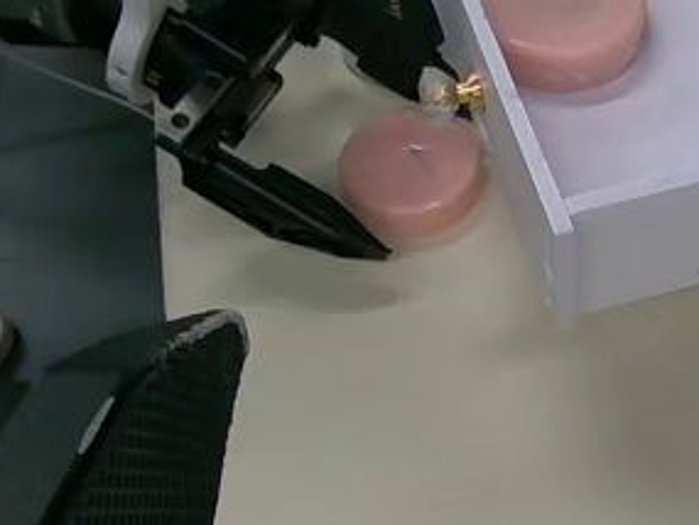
**closer one? the spot at pixel 474,65 / the spot at pixel 560,329**
The spot at pixel 474,65.

**How far away from the viewer does the spot at pixel 506,141 sit? Say it as you would aloud.**
Two hundred sixty-one millimetres.

**Tell me how far it is between the spot at pixel 204,25 and the spot at pixel 204,177. Say it as you would aloud.**
Fifty-one millimetres.

**Next, the distance between the spot at pixel 560,329 and the spot at pixel 506,141. Say it as you would aloud.**
Ninety-eight millimetres.

